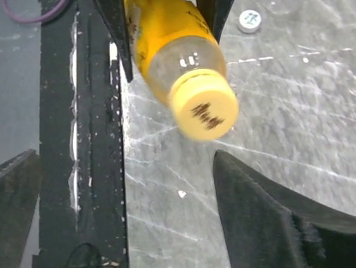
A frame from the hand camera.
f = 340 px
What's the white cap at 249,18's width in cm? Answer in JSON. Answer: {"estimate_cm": 3.0}
